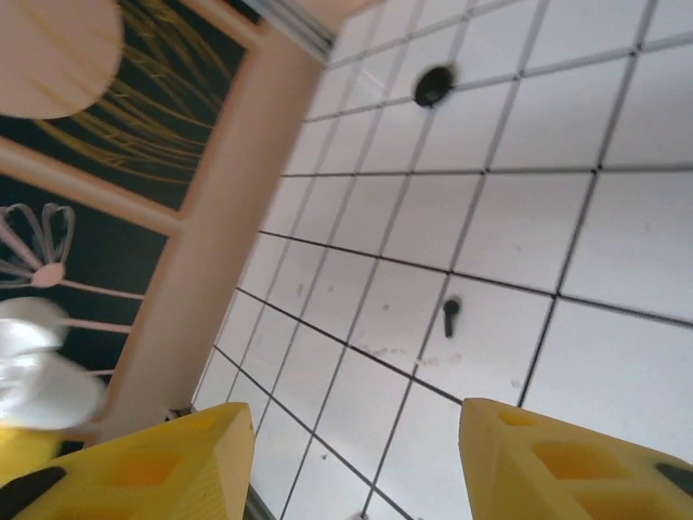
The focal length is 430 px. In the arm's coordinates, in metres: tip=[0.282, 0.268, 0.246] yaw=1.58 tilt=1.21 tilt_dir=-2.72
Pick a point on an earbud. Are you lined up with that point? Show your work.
Earbud: at (450, 314)
Spot straight below the gripper: (672, 486)
Offset right in the picture ~ -0.113 m
Offset up in the picture ~ 0.138 m
Picture right, in the arm's axes = (cos(yaw), sin(yaw)) = (cos(1.58), sin(1.58)) = (-0.009, 1.000)
Picture up, in the arm's axes = (-sin(yaw), cos(yaw)) = (-1.000, -0.009)
Move = offset right * picture right + offset up * picture up = -0.113 * (-0.009, 1.000) + 0.138 * (-1.000, -0.009) = (-0.137, -0.114) m
Target = tip + move = (0.282, 0.268) + (-0.137, -0.114) = (0.145, 0.154) m
Distance to move = sqrt((-0.137)**2 + (-0.114)**2) = 0.178 m
Lined up (within 0.02 m)? 0.178 >= 0.02, so no
